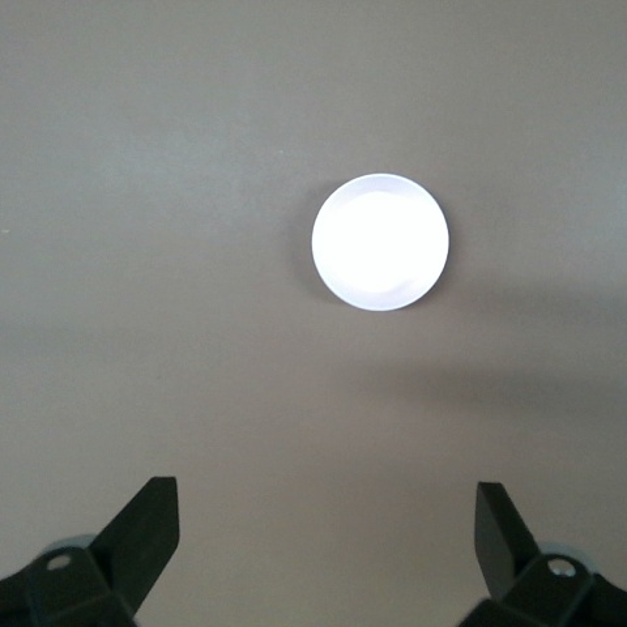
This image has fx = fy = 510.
Q: How much more must the gripper move forward for its fingers to be level with the white bowl at [379, 235]?
A: Around 13.1 inches
Q: The white bowl at [379, 235]: does the gripper go up or down in its camera picture to point straight at it?
A: Up
Q: You're trying to reach the white bowl at [379, 235]. Move left or right?
A: Right
